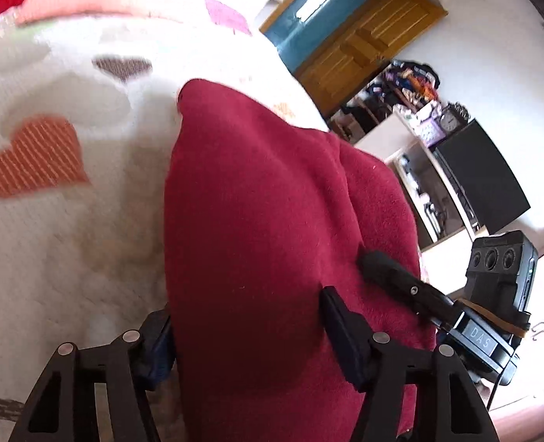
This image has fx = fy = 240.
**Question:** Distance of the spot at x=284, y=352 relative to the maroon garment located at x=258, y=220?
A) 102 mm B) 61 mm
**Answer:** B

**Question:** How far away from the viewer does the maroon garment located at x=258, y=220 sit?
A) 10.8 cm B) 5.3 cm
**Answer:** A

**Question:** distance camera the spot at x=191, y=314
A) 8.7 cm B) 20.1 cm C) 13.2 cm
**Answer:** A

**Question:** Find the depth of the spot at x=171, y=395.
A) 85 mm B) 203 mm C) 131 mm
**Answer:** A

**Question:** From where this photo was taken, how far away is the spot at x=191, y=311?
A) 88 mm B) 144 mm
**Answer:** A

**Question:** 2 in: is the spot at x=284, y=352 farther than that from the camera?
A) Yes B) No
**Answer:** A

